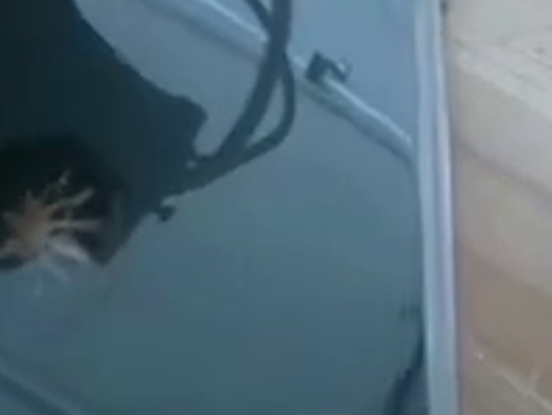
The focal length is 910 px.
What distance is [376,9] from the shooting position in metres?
0.138

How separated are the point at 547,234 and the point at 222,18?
6.0 centimetres

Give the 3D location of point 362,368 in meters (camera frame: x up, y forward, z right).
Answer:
(-0.023, 0.126, 0.012)

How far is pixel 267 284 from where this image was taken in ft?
0.441

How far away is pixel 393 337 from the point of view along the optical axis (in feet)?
0.413

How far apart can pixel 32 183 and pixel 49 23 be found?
0.026 m

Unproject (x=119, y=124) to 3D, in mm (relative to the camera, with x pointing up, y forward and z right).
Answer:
(12, 149, -23)

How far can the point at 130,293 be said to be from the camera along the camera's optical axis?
0.467 ft

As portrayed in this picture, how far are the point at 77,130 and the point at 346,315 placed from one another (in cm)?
5.4

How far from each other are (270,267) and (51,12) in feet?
0.189

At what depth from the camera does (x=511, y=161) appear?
0.126 m

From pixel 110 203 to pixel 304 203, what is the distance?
31 mm

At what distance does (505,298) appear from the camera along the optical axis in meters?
0.122

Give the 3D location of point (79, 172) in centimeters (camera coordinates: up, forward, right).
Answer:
(0.5, 15.0, -3.0)

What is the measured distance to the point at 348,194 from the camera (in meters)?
0.133

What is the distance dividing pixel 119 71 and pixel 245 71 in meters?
0.021

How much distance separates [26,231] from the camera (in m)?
0.152

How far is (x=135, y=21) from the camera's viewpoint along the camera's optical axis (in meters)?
0.152
